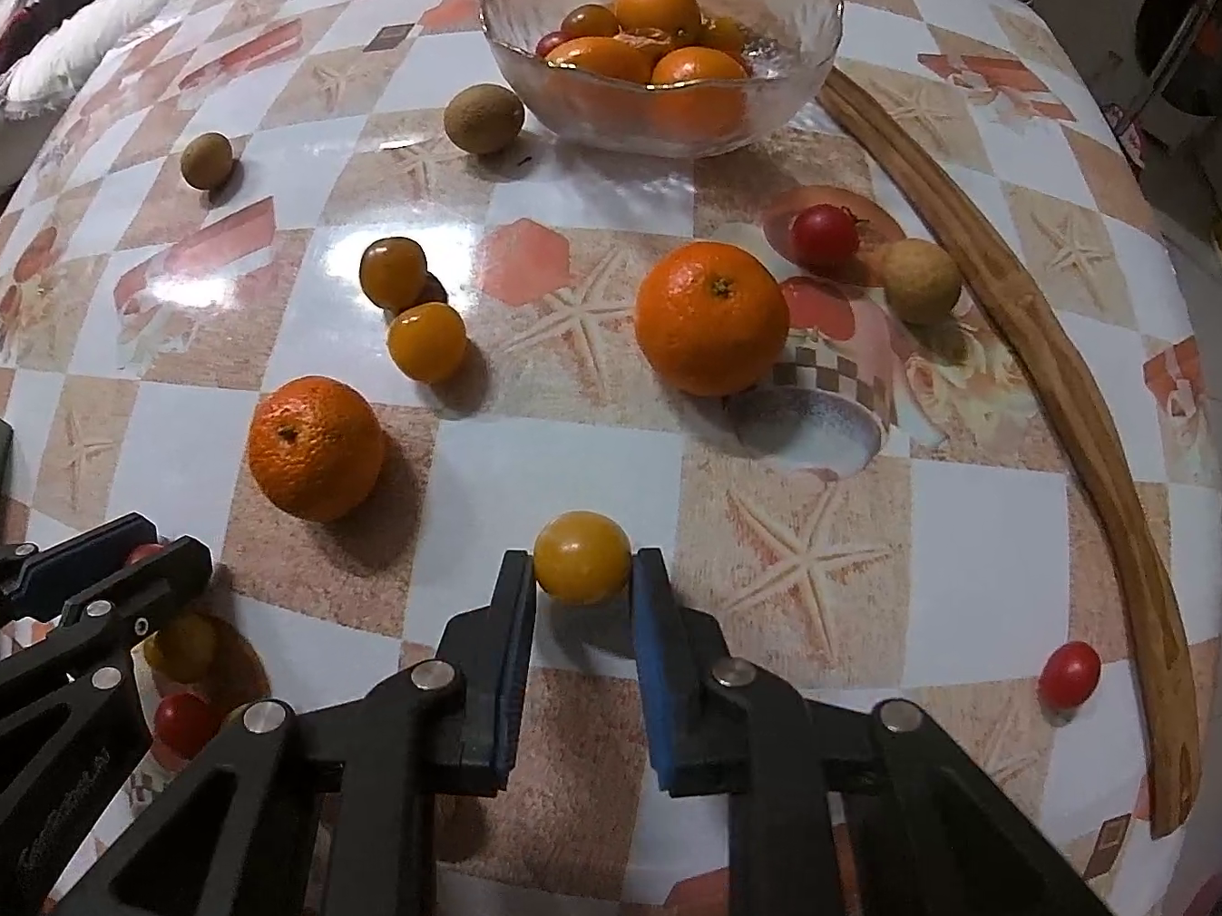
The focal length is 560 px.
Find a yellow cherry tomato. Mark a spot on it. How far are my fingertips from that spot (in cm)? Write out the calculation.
Where the fingertips would meet: at (583, 582), depth ~ 12.9 cm
Yellow cherry tomato: at (581, 557), depth ~ 10.8 cm
Ahead = object depth - fingertip depth = 10.8 - 12.9 = -2.1 cm
Right of the fingertips ~ -0.1 cm
Down from the fingertips ~ -1.1 cm
Distance = sqrt(ahead**2 + right**2 + down**2) = sqrt((-2.1)**2 + (-0.1)**2 + (-1.1)**2) = 2.4 cm
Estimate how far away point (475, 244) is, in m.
0.168
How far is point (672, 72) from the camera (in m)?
0.147
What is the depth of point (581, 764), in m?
0.120
